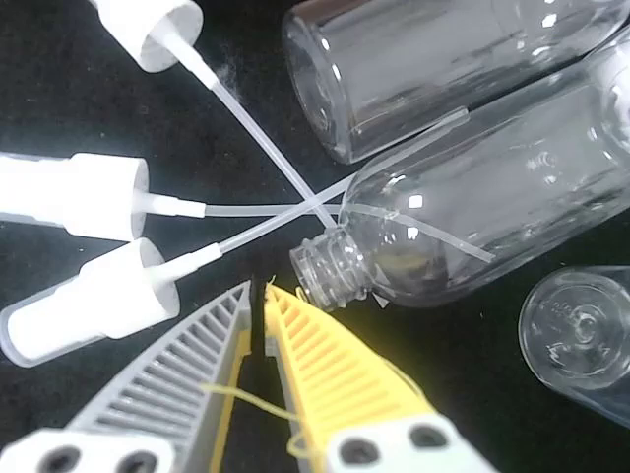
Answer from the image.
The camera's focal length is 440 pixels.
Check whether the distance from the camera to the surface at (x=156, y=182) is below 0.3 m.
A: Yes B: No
A
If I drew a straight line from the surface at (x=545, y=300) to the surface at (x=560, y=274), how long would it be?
0.011 m
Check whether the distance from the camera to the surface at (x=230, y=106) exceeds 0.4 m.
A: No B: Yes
A
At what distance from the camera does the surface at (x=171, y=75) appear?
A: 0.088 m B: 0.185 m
B
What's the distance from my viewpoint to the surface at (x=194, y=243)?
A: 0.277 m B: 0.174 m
B
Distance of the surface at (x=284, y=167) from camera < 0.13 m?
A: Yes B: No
B
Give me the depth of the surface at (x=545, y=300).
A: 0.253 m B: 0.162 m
B
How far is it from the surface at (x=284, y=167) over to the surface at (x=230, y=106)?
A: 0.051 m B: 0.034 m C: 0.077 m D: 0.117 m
B
